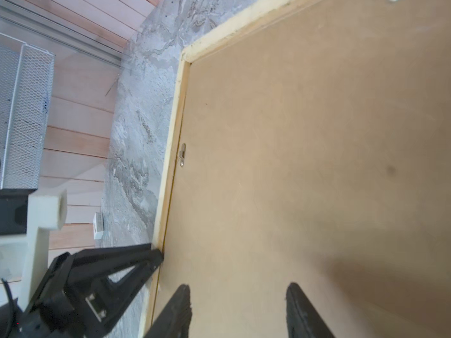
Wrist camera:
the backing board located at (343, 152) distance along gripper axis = 3.5 cm
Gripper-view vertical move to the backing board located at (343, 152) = up
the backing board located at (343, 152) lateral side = right
